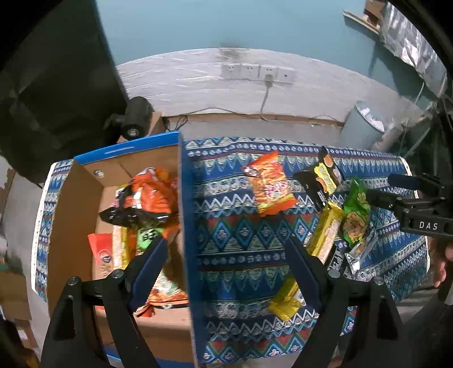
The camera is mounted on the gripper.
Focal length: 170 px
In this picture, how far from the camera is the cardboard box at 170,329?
Around 200 mm
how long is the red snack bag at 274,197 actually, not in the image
Around 91 mm
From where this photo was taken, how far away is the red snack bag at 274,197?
Around 259 mm
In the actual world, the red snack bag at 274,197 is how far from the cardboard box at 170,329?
Around 270 mm
